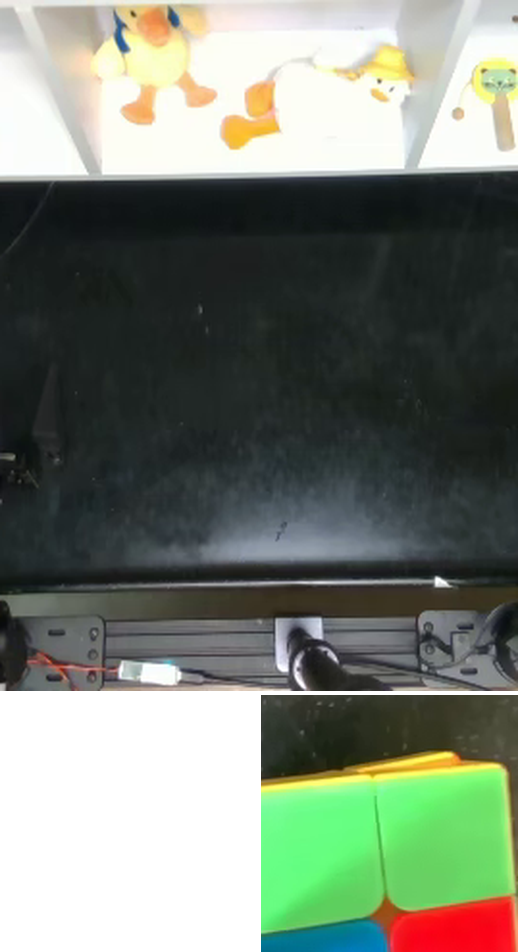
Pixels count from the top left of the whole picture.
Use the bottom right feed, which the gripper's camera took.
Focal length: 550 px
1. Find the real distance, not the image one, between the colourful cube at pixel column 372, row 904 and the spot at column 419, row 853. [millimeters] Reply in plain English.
A string stretched from the colourful cube at pixel column 372, row 904 to the spot at column 419, row 853 would measure 12 mm.
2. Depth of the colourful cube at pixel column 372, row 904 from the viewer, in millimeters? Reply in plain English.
Measured from the camera, the colourful cube at pixel column 372, row 904 is 96 mm away.
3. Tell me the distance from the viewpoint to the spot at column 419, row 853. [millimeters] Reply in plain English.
The estimated depth of the spot at column 419, row 853 from the camera is 96 mm.
